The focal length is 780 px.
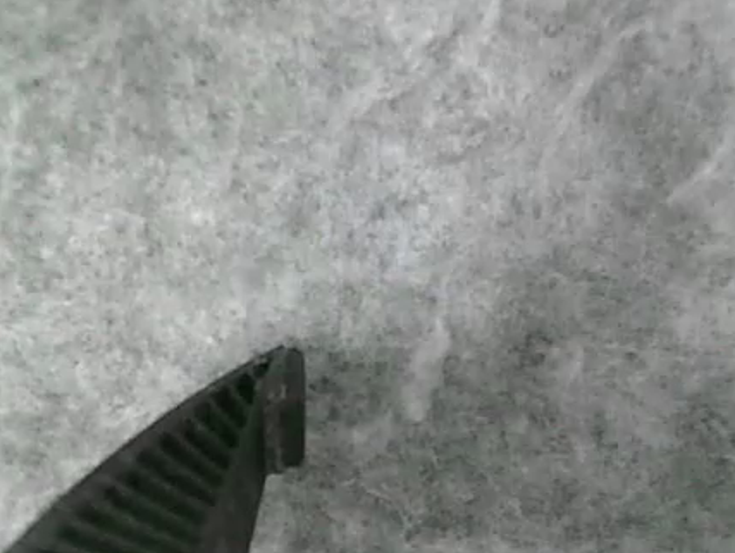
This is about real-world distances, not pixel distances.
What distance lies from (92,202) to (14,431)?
3.6 cm

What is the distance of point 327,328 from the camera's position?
125 mm

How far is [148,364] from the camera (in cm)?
12.0

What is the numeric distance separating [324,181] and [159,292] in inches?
1.21

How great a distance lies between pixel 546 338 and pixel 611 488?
29 millimetres

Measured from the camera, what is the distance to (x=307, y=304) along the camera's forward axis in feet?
0.41

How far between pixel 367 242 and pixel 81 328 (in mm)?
46

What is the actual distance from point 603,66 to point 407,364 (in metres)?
0.06

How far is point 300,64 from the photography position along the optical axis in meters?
0.12

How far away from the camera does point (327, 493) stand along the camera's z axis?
12.8cm

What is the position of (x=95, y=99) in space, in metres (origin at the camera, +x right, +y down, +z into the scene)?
(-0.040, -0.026, 0.114)

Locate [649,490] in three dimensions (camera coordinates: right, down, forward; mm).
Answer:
(48, 37, 140)

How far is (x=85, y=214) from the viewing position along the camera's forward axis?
0.12m

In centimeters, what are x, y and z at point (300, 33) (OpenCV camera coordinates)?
(-1.0, -3.7, 11.9)

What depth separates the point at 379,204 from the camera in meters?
0.12

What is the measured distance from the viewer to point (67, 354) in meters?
0.12

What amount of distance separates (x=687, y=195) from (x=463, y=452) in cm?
5.7

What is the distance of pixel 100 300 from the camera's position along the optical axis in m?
0.12
